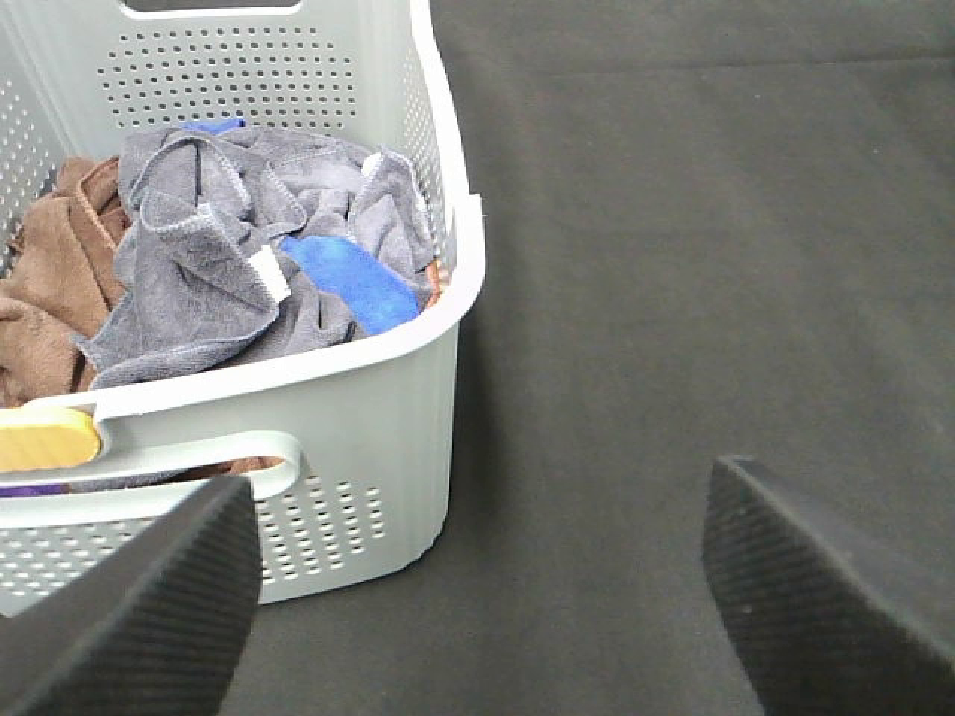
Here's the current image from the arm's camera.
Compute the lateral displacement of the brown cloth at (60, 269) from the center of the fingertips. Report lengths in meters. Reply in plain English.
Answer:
I need to move sideways to line up with the brown cloth at (60, 269), and the move is 0.223 meters to the left.
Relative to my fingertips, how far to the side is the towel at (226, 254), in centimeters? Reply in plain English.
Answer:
The arm's lateral step to align the jaws with the towel at (226, 254) is 11.4 centimeters to the left.
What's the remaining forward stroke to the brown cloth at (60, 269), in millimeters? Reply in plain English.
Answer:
The axial distance from the jaws to the brown cloth at (60, 269) is 294 millimeters.
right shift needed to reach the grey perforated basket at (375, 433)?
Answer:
No.
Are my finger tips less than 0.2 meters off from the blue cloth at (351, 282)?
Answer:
No.
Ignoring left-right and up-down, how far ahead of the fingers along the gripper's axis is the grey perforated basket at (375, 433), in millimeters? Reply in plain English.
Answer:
Counting only the direction the gripper points, the grey perforated basket at (375, 433) is ahead of the jaw tips by 129 millimeters.
